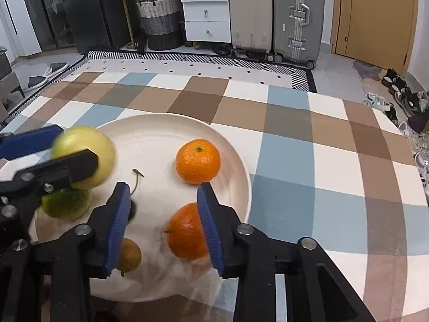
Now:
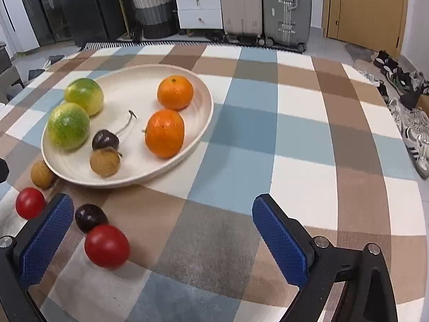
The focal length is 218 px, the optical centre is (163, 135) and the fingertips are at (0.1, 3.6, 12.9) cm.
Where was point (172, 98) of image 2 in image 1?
[198, 172]
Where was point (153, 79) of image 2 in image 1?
[169, 132]
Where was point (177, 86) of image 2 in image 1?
[203, 158]
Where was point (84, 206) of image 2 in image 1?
[99, 315]
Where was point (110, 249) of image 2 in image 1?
out of view
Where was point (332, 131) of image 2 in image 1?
[368, 207]
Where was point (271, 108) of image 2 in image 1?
[308, 180]
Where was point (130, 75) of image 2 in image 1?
[141, 123]
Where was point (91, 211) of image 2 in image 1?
out of view
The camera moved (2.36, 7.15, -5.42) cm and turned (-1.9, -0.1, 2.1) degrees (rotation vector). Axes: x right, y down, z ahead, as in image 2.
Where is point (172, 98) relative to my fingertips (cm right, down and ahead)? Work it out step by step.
In image 1: (198, 172)
Lens distortion: small
With the camera's turn undone = (198, 172) rotated by (1.9, 0.1, -2.1) degrees = (199, 163)
Disparity in y = 163 - 98 = 65 px
Pixels from centre = 163 - 135 = 28 px
Depth = (focal length · move down - pixels from centre · move ahead) / disparity = (218 · 7.15 - 28 · (-5.42)) / 65 = (1558.7 - (-151.76)) / 65 = 1710.46 / 65 = 26.3 cm
Right of the camera = (x - centre x) · depth / focal length = (172 - 163) · 26.3 / 218 = 1.1 cm
Down from the camera = (y - centre y) · depth / focal length = (98 - 135) · 26.3 / 218 = -4.5 cm
Offset = (right, down, depth) - fingertips = (1.1, -4.5, 26.3) - (0.1, 3.6, 12.9) = (1.0, -8.1, 13.4) cm
If I closed now, would that point be between the fingertips? no
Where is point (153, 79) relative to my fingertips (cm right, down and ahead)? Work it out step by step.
In image 1: (169, 132)
Lens distortion: small
With the camera's turn undone = (169, 132) rotated by (1.9, 0.1, -2.1) degrees = (169, 125)
Disparity in y = 125 - 79 = 46 px
Pixels from centre = 125 - 135 = -10 px
Depth = (focal length · move down - pixels from centre · move ahead) / disparity = (218 · 7.15 - (-10) · (-5.42)) / 46 = (1558.7 - 54.2) / 46 = 1504.5 / 46 = 32.7 cm
Right of the camera ≈ -1.5 cm
Down from the camera ≈ -8.6 cm
Offset = (right, down, depth) - fingertips = (-1.5, -8.6, 32.7) - (0.1, 3.6, 12.9) = (-1.6, -12.2, 19.8) cm
If I closed now, would that point be between the fingertips? no
